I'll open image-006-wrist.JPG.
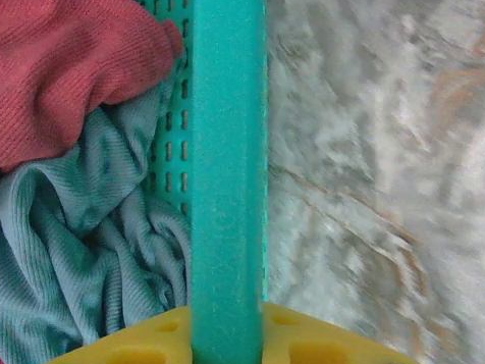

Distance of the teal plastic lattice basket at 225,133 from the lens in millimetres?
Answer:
64 mm
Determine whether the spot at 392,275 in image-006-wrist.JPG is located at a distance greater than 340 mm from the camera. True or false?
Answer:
false
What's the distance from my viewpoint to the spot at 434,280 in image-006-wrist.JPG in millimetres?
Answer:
152 mm
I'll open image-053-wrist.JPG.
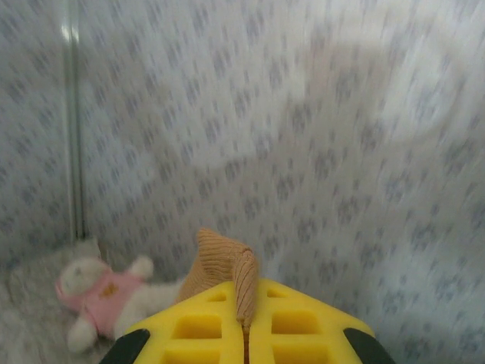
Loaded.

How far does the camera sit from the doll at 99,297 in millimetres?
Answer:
601 mm
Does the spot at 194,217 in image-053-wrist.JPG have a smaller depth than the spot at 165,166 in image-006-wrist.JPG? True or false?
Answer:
false
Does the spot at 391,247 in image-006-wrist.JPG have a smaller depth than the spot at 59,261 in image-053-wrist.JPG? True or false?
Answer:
true
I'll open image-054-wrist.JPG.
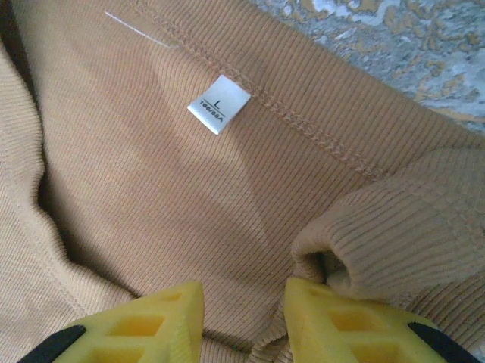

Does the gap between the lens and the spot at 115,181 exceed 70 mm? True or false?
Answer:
true
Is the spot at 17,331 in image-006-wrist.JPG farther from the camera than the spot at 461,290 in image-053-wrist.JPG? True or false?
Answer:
false
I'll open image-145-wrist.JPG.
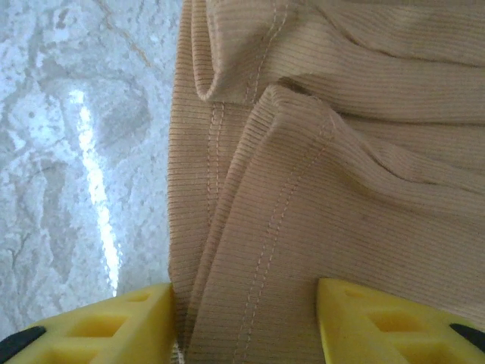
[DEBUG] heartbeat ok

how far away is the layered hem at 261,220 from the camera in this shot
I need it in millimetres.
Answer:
84 mm
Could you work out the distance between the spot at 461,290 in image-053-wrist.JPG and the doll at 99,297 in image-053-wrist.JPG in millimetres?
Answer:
640 mm
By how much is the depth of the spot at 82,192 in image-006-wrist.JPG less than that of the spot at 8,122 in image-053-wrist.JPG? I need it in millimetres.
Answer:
522 mm
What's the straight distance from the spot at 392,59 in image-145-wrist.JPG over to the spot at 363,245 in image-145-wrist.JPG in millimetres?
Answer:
58 mm
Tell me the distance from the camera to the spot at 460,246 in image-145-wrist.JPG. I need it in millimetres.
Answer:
92 mm
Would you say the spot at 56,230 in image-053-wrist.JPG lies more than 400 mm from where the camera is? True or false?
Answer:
true
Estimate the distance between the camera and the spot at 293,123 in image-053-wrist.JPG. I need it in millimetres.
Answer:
513 mm
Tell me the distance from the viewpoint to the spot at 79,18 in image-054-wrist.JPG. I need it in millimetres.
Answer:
113 mm
